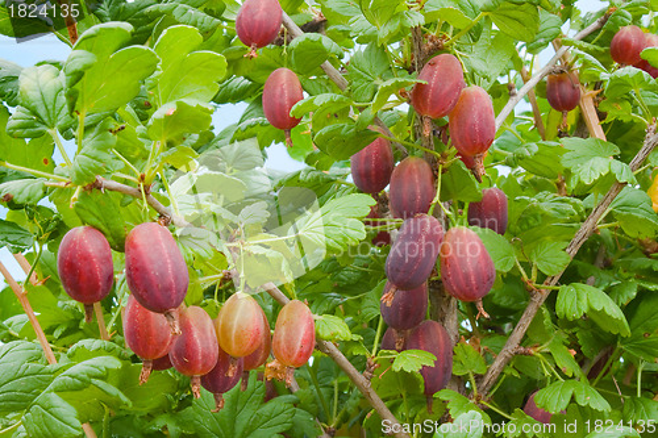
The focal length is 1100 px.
The segment joining the ripe red fruit at x=155, y=270 and the thin twig at x=346, y=368 has a length of 3.5 inches.
The distance from pixel x=58, y=309 to pixel x=158, y=303 is 6.1 inches.
A string stretched from pixel x=404, y=312 to pixel x=575, y=337 would measure 4.2 inches.
From the lens, the thin twig at x=346, y=368 is about 14.1 inches away.
